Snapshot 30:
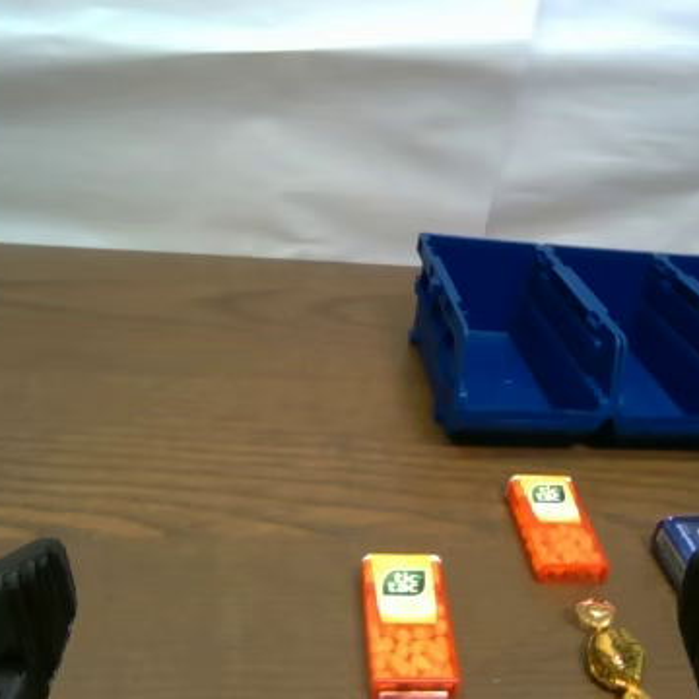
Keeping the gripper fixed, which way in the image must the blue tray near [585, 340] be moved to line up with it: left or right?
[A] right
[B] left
[B]
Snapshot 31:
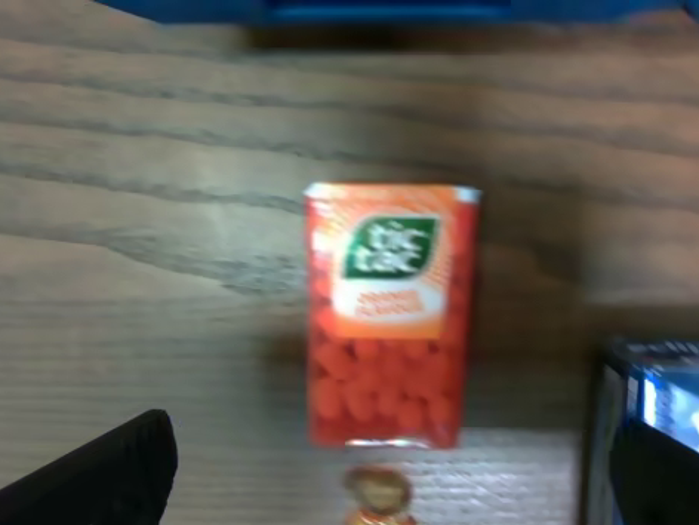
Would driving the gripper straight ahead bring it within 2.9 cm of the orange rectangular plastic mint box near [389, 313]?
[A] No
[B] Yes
[B]
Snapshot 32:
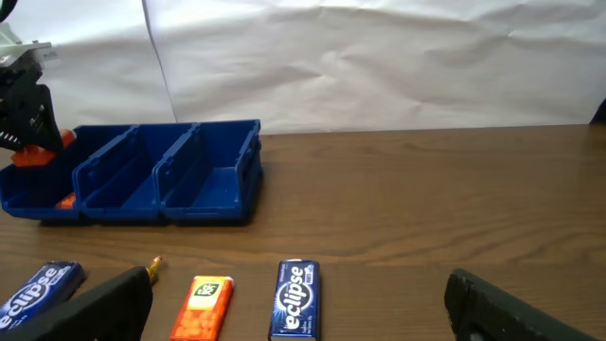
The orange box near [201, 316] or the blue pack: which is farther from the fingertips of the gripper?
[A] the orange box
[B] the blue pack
[B]
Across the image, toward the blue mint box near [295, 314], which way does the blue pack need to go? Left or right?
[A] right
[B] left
[A]
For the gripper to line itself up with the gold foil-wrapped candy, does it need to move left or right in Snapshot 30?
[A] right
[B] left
[A]
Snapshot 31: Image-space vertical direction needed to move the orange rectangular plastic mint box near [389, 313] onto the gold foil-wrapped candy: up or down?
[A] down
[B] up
[A]
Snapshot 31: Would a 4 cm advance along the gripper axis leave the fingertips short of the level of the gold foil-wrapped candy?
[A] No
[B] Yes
[A]
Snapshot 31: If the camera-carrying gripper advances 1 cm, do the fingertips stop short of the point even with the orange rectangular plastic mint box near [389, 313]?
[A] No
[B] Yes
[B]
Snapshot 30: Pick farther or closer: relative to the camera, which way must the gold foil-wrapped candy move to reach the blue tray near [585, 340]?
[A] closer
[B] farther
[B]
